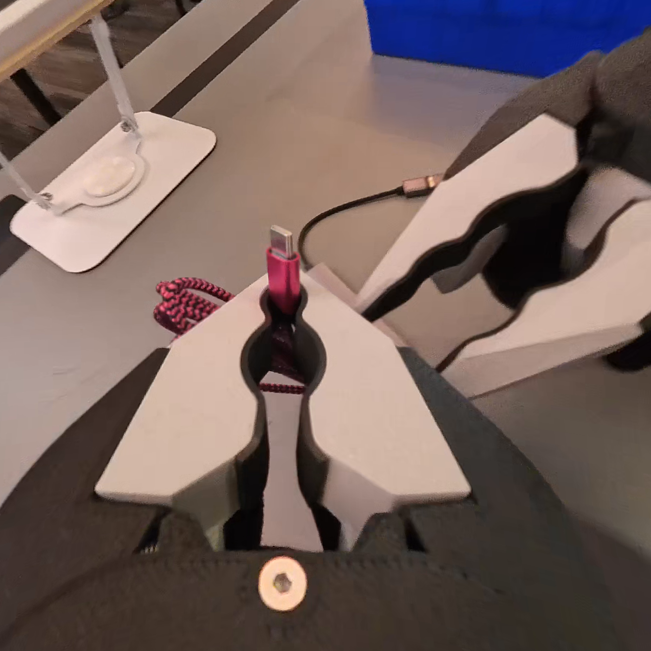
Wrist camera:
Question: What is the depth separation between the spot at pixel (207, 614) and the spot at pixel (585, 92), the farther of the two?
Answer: 9.7 centimetres

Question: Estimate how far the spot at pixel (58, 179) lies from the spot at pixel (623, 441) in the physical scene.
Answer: 59.2 centimetres

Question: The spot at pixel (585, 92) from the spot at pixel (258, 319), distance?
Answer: 14.0 centimetres

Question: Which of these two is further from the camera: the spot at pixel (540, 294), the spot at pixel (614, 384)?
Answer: the spot at pixel (614, 384)

